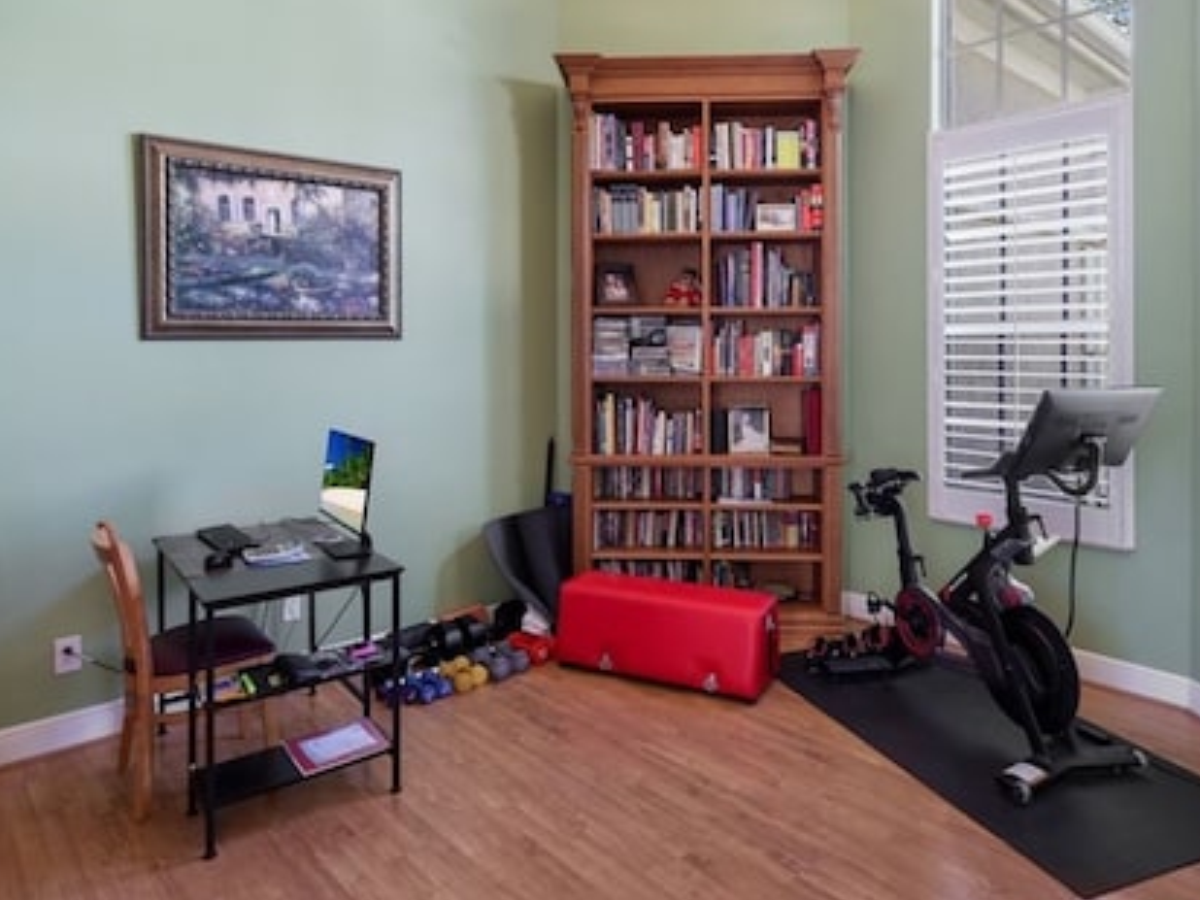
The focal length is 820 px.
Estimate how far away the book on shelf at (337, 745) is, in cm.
258.4
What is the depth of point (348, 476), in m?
2.840
